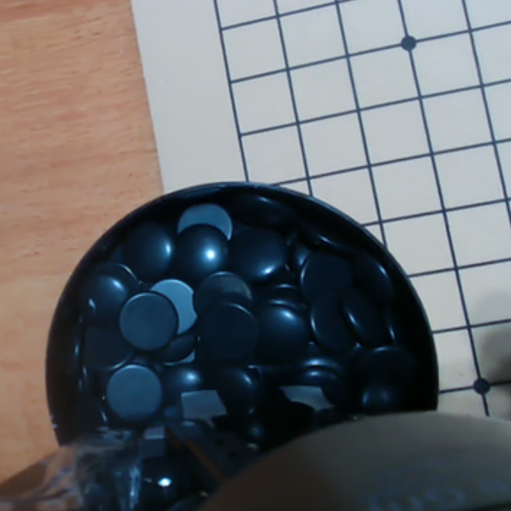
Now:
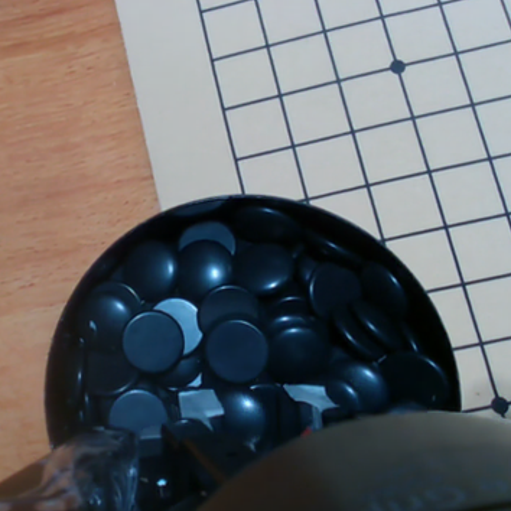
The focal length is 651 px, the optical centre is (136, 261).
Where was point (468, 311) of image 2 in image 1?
[459, 294]
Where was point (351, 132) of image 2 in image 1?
[356, 110]
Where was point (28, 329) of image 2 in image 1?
[32, 296]
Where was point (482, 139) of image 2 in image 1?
[488, 122]
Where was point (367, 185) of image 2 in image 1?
[368, 165]
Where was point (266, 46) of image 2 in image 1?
[276, 16]
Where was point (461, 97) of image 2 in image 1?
[471, 77]
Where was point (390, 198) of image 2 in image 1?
[391, 179]
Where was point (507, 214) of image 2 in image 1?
[506, 199]
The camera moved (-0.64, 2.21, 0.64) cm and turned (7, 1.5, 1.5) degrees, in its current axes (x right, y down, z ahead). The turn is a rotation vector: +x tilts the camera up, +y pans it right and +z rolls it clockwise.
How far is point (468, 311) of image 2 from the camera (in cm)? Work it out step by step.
In image 1: (459, 294)
Lens distortion: small
Without the rotation = (459, 294) rotated by (-7, -1.5, -1.5) degrees = (444, 365)
Parallax in y = 365 - 311 = 54 px
Pixels from centre = 365 - 261 = 104 px
Depth = (focal length * move down - pixels from centre * move ahead) / parallax = (651 * 2.21 - 104 * 0.64) / 54 = (1438.71 - 66.56) / 54 = 1372.15 / 54 = 25.4 cm
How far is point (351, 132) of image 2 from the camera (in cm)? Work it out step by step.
In image 1: (356, 110)
Lens distortion: small
Without the rotation = (356, 110) rotated by (-7, -1.5, -1.5) degrees = (330, 188)
Parallax in y = 188 - 132 = 56 px
Pixels from centre = 188 - 261 = -73 px
Depth = (focal length * move down - pixels from centre * move ahead) / parallax = (651 * 2.21 - (-73) * 0.64) / 56 = (1438.71 - (-46.72)) / 56 = 1485.43 / 56 = 26.5 cm
